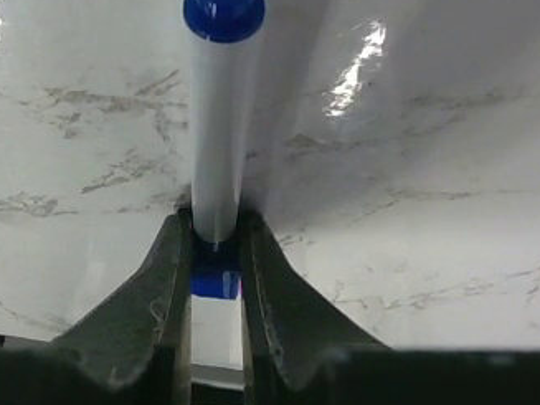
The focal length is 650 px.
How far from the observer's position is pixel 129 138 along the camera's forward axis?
0.390 ft

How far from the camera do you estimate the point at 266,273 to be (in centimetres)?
10.6

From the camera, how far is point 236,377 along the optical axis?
328mm

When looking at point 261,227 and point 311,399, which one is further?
point 261,227

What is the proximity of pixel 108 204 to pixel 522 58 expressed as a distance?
3.70 inches

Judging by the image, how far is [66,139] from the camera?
12.1cm

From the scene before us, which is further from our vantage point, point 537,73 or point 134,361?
point 537,73

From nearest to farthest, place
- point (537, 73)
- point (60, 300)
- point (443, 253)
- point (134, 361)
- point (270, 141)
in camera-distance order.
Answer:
point (134, 361) < point (537, 73) < point (270, 141) < point (443, 253) < point (60, 300)

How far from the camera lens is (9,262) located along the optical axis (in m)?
0.193

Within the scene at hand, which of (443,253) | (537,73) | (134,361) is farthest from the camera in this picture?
(443,253)

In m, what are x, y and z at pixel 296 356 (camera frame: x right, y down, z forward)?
(0.003, 0.017, 0.073)

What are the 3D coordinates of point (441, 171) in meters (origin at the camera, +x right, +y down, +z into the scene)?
(0.032, -0.006, 0.123)

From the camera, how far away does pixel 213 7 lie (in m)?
0.074

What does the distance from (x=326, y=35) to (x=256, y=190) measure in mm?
52

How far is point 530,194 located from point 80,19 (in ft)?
0.298

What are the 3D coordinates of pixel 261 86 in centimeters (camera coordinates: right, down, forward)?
(-0.1, -1.8, 10.1)

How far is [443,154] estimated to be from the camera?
118 mm

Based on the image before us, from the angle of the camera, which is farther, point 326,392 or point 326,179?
point 326,179

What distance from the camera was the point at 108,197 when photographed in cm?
14.4

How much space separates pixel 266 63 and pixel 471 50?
2.9 cm

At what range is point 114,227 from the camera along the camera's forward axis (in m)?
0.160

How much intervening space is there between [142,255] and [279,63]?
0.318ft

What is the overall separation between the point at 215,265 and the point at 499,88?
0.240ft
